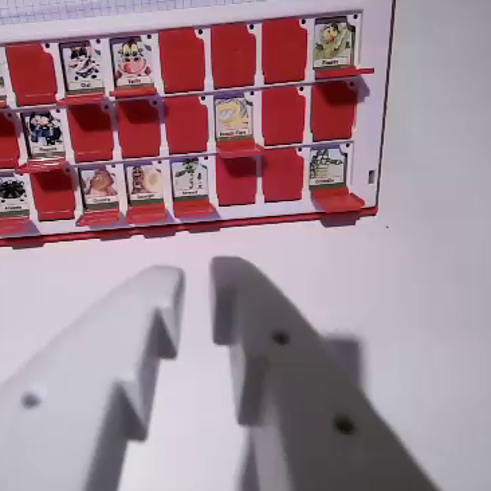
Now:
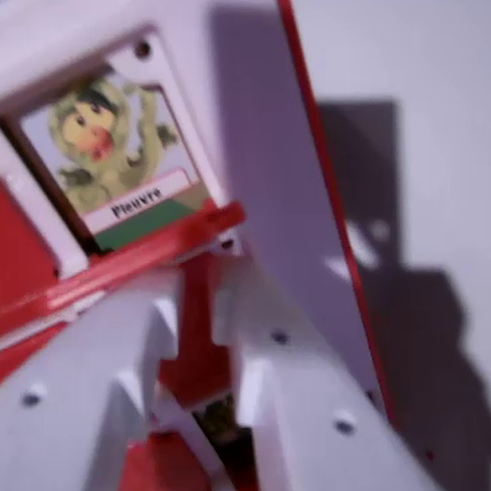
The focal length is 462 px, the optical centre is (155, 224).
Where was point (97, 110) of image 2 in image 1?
[334, 30]
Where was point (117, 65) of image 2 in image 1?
[348, 17]
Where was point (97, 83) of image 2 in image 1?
[338, 22]
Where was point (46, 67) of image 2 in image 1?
[333, 11]
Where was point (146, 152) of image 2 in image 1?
[340, 47]
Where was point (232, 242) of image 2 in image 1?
[354, 81]
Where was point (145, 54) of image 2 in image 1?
[355, 18]
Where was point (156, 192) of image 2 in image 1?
[336, 61]
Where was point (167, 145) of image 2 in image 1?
[346, 48]
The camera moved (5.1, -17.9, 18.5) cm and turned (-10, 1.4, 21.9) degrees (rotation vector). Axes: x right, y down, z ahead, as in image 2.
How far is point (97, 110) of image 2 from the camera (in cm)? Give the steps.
In image 1: (334, 30)
Lens distortion: small
With the camera's turn undone = (334, 30) rotated by (10, -1.4, -21.9) degrees = (230, -128)
Shift in y = -128 − 110 = -238 px
Pixels from centre = -128 − 224 = -352 px
Depth = (focal length × move down − pixels from centre × move ahead) ÷ shift = (462 × (-17.9) − (-352) × 18.5) ÷ (-238) = (-8269.8 − (-6512)) ÷ (-238) = -1757.8 ÷ (-238) = 7.4 cm
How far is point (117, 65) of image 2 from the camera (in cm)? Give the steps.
In image 1: (348, 17)
Lens distortion: small
With the camera's turn undone = (348, 17) rotated by (10, -1.4, -21.9) degrees = (240, -149)
Shift in y = -149 − 65 = -214 px
Pixels from centre = -149 − 224 = -373 px
Depth = (focal length × move down − pixels from centre × move ahead) ÷ shift = (462 × (-17.9) − (-373) × 18.5) ÷ (-214) = (-8269.8 − (-6900.5)) ÷ (-214) = -1369.3 ÷ (-214) = 6.4 cm
